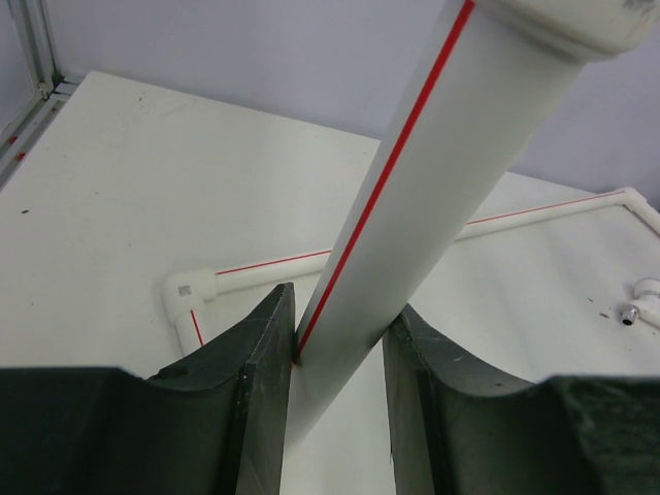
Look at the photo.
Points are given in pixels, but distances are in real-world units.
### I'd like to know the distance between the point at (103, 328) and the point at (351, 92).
49.1 cm

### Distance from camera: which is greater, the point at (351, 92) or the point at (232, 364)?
the point at (351, 92)

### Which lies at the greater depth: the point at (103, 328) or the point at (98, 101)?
the point at (98, 101)

